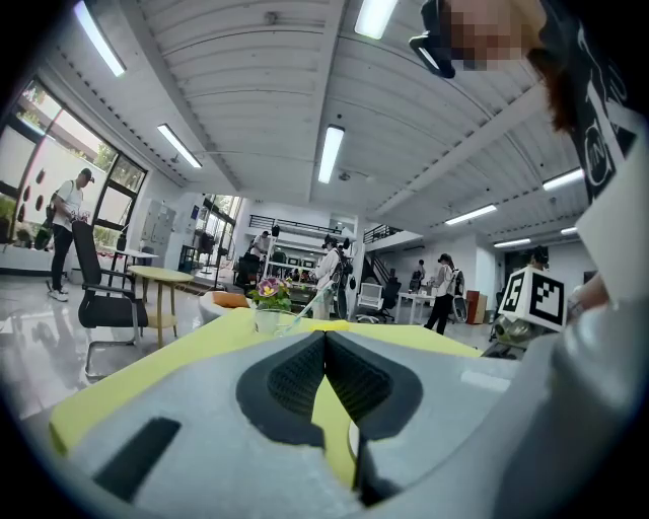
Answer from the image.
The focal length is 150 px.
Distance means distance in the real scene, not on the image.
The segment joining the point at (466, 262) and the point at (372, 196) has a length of 12.1 ft.
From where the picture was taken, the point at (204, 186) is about 11.0 ft away.
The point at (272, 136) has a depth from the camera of 6.5 ft.
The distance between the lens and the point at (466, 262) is 12.3 ft.
